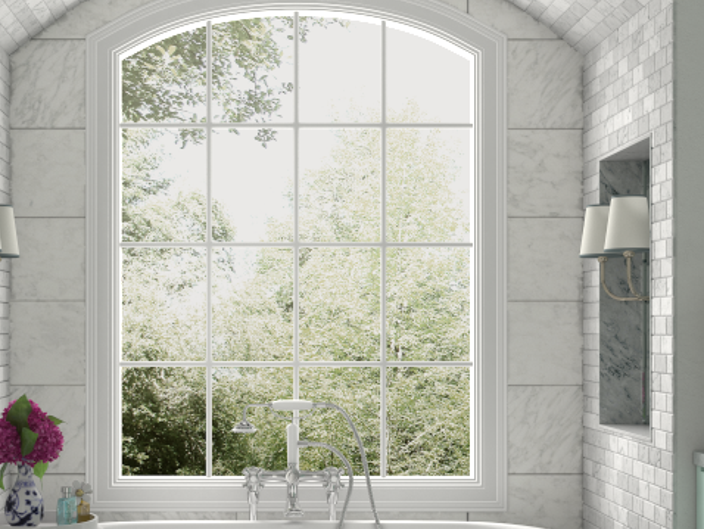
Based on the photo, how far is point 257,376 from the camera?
1070 cm

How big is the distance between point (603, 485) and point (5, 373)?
8.33ft

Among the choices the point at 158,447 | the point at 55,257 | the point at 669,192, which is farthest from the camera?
the point at 158,447

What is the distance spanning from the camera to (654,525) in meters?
4.71

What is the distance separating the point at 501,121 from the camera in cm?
576

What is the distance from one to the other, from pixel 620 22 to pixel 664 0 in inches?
20.9

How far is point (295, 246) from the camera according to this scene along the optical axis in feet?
18.7

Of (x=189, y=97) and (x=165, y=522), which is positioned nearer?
(x=165, y=522)

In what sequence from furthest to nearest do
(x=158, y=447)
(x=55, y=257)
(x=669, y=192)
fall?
(x=158, y=447) → (x=55, y=257) → (x=669, y=192)

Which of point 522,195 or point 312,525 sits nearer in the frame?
point 312,525

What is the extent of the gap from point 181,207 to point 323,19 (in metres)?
1.93

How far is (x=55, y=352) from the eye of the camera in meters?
5.57

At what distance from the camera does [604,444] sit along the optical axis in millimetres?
5381

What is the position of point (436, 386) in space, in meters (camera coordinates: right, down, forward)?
(0.69, 1.01, 10.81)

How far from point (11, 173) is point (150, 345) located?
5.17 metres

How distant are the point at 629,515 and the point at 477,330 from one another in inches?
42.8

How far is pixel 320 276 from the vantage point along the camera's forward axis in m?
10.8

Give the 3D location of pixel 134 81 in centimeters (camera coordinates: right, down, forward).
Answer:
(-179, -151, 1075)

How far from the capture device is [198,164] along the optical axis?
10.8 m

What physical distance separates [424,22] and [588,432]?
1900mm

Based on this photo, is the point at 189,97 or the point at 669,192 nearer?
the point at 669,192

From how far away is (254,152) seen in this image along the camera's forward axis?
1079 centimetres

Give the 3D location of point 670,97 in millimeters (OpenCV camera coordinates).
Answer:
(1087, -567, 4601)
